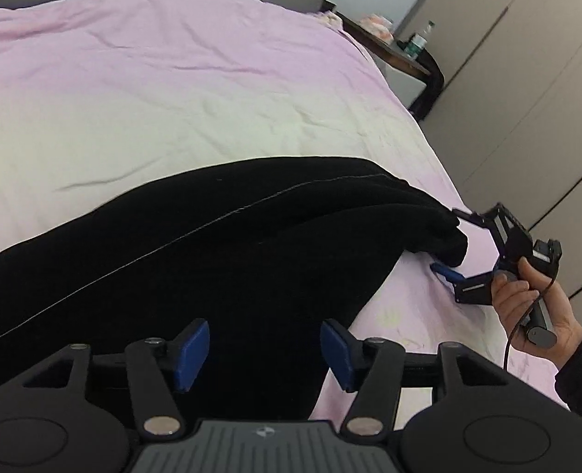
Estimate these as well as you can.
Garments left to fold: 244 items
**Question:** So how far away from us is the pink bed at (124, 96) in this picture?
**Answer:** 15.1 inches

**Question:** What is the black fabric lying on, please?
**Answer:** A pale pink and white bed-like surface

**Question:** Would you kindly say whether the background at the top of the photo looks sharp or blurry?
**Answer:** Slightly blurry

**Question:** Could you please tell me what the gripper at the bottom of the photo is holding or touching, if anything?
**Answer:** The gripper's jaws are open around part of the black fabric.

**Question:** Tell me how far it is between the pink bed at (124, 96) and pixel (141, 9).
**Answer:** 9.1 inches

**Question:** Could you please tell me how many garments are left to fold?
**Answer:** 244 items

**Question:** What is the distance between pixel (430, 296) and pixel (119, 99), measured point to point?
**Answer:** 18.7 inches

